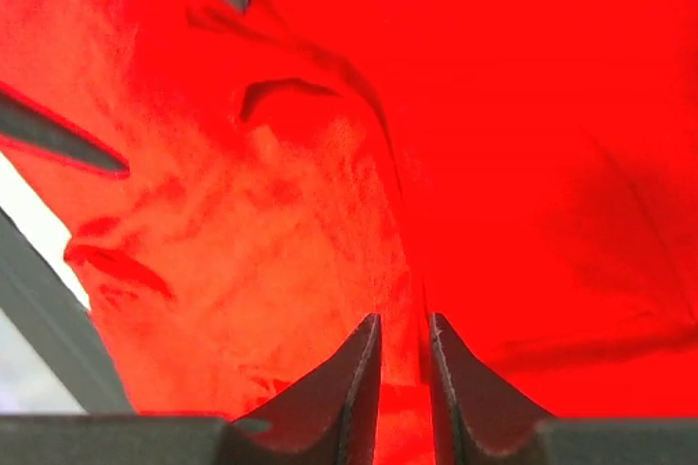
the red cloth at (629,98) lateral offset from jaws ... Right: 0.061 m.
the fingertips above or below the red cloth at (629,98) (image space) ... Below.
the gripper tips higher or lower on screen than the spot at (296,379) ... Higher.
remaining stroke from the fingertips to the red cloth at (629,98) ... 0.046 m.
